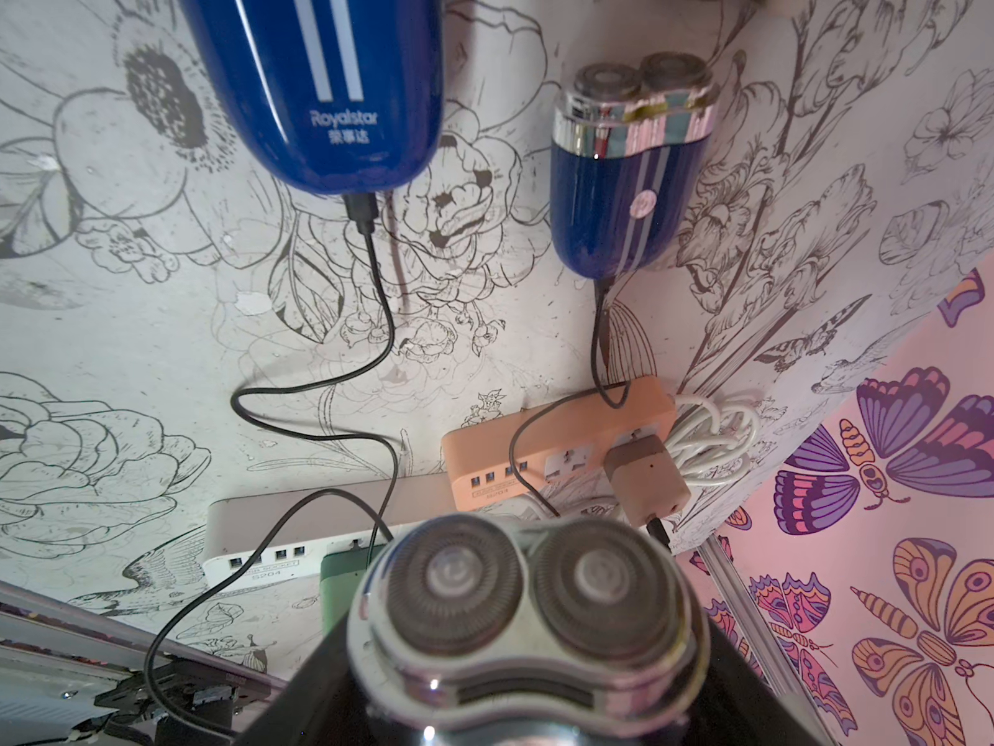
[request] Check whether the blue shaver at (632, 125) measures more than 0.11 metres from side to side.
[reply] No
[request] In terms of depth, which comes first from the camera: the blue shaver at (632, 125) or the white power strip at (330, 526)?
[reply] The blue shaver
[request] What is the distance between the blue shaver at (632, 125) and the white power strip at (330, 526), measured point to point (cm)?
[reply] 26 centimetres
